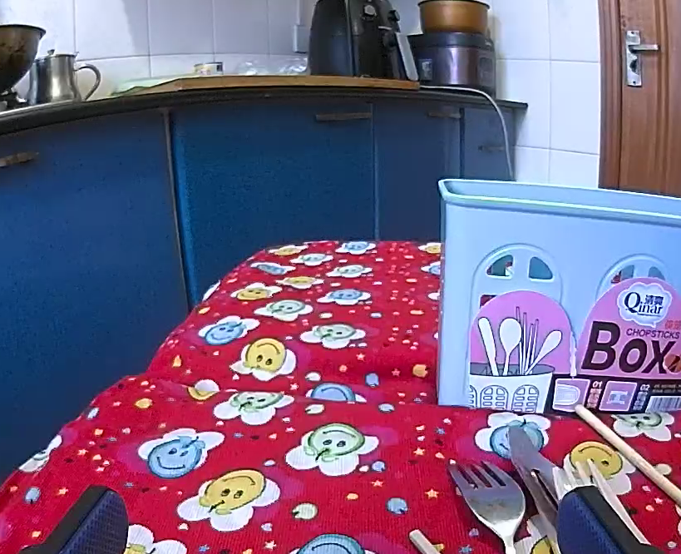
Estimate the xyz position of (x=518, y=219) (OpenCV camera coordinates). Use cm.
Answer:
(7.9, -2.7, 22.0)

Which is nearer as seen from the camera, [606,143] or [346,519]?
[346,519]

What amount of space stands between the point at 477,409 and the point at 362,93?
848 mm

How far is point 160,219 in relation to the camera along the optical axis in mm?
704

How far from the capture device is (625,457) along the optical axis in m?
0.199

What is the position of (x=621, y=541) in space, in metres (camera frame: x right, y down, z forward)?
(0.052, 0.047, 0.075)

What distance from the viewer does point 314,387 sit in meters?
0.299

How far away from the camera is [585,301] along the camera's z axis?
0.223 meters

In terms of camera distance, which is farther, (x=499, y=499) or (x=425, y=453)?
(x=425, y=453)

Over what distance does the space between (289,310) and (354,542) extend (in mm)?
228

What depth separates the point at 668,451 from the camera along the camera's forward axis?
0.652 feet

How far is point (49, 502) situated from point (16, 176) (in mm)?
496

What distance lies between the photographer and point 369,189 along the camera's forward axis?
105.6 centimetres

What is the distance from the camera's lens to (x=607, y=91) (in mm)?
1354

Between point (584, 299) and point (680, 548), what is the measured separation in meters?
0.122

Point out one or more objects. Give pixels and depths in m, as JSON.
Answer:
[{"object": "steel fork", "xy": [496, 513], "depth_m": 0.166}, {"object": "red smiley tablecloth", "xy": [276, 521], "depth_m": 0.179}]

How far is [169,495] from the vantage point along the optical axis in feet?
0.637

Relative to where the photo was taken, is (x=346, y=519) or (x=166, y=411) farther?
(x=166, y=411)
